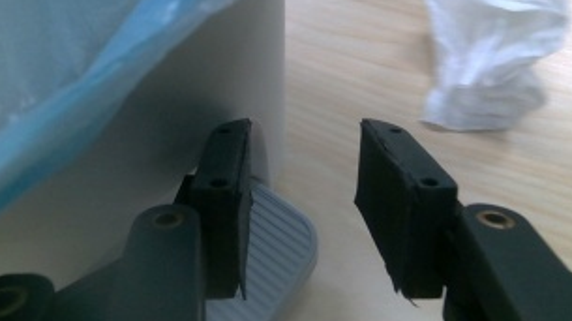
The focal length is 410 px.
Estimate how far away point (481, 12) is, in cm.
19.3
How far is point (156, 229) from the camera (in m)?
0.06
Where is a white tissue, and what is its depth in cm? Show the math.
Pixel: (499, 23)
Endpoints: (435, 47), (555, 49)
Apparent size = √((555 - 435)² + (49 - 47)²) = 120 px
Physical size ≈ 5.4 cm
Depth = focal length · physical size / apparent size = 410 · 5.4 / 120 = 18.4 cm
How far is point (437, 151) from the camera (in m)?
0.19
